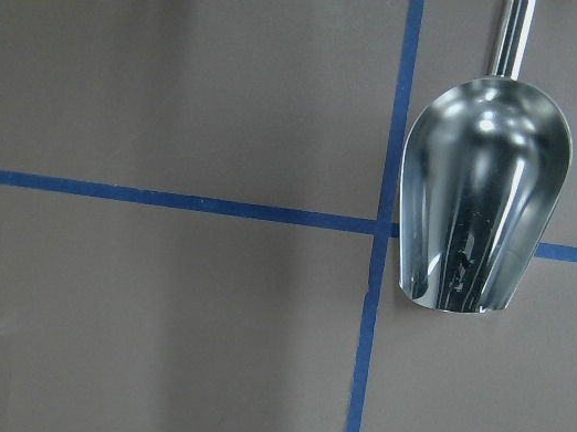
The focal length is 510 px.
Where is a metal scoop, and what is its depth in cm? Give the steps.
Pixel: (483, 192)
Edges: (433, 309), (530, 30)
Apparent size = sqrt((530 - 433)**2 + (309 - 30)**2) = 295 px
Actual size ~ 19.3 cm
Distance from the camera = focal length * actual size / apparent size = 510 * 19.3 / 295 = 33.4 cm
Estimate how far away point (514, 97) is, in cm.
29.7
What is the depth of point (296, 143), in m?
0.35
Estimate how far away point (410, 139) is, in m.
0.31
